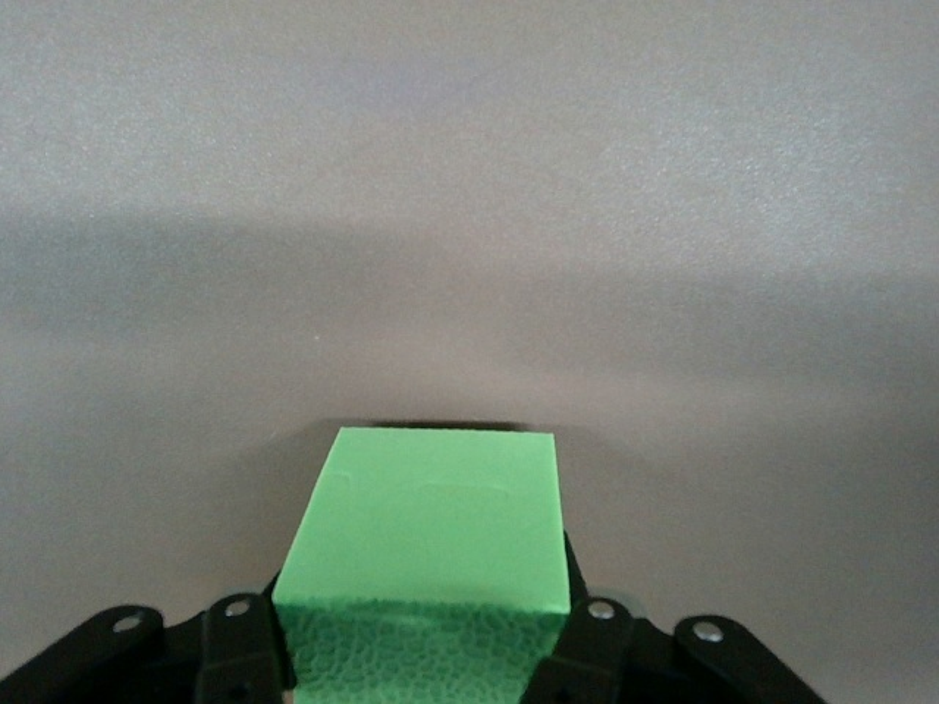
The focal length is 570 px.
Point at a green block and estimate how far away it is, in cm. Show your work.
Position in the image: (421, 590)
Endpoints: (283, 566), (565, 566)
Span in pixels = 565 - 283 = 282 px
True span ~ 5.8 cm
Distance from the camera = focal length * true span / span in pixels = 570 * 5.8 / 282 = 11.7 cm
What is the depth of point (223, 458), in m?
0.172
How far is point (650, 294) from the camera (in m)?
0.163
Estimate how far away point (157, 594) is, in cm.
18.1
